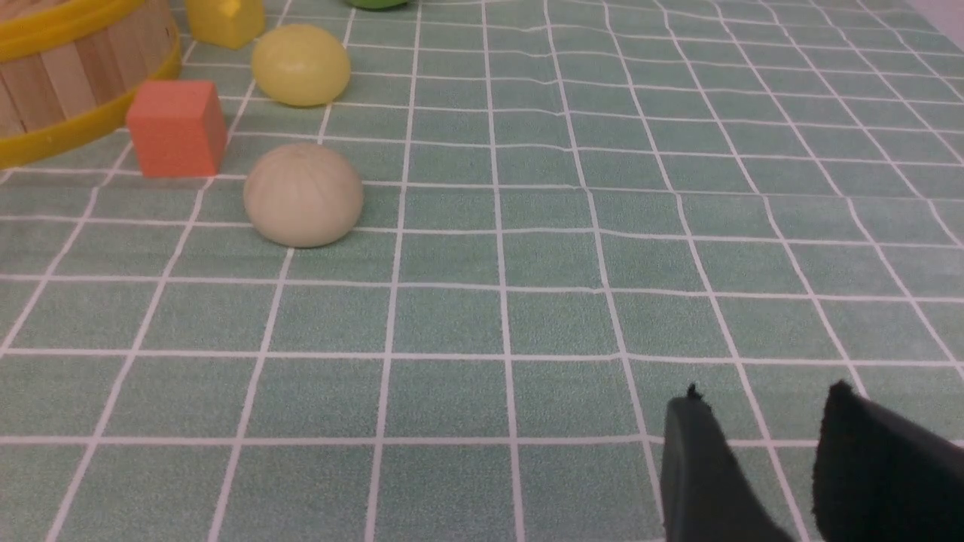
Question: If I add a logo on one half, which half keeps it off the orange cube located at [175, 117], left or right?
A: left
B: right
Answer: B

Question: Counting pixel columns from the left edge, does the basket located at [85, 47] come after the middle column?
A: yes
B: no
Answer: B

